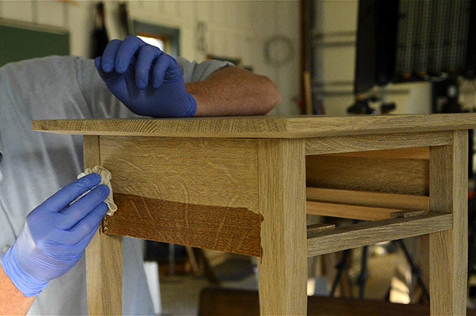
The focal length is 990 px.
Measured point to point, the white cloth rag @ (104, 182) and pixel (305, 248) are 39 centimeters apart.
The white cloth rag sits 153 centimeters from the camera.
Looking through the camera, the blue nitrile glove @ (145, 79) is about 147 centimeters away.
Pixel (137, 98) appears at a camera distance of 154 centimeters.
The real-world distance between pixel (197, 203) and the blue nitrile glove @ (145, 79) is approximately 22 centimeters.
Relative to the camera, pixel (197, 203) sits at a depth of 138 centimeters.
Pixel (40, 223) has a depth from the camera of 148 centimeters.
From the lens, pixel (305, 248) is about 128 centimeters away.
